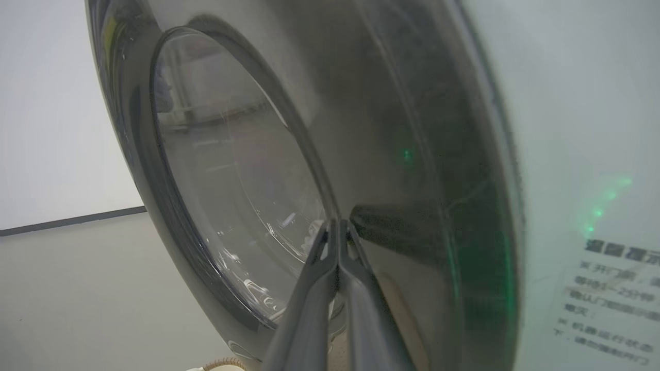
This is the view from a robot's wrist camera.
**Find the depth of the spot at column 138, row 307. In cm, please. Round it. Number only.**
71

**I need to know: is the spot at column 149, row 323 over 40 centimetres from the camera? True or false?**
true

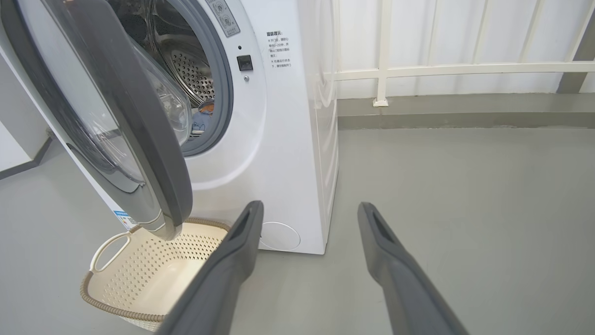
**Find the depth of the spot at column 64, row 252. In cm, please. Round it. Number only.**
70

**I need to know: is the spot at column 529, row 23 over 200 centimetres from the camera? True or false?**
false

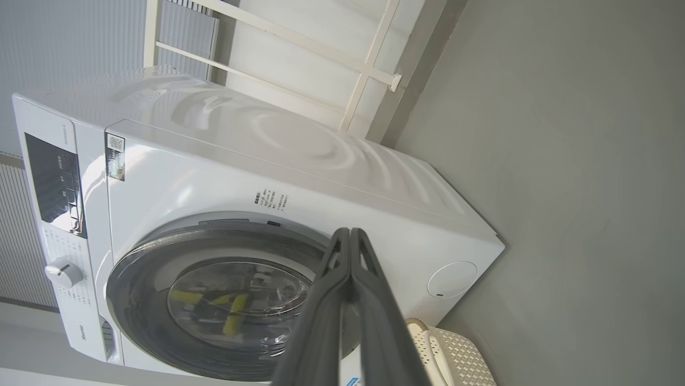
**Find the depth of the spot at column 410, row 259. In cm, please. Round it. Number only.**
48

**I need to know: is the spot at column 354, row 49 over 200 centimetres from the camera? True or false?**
false

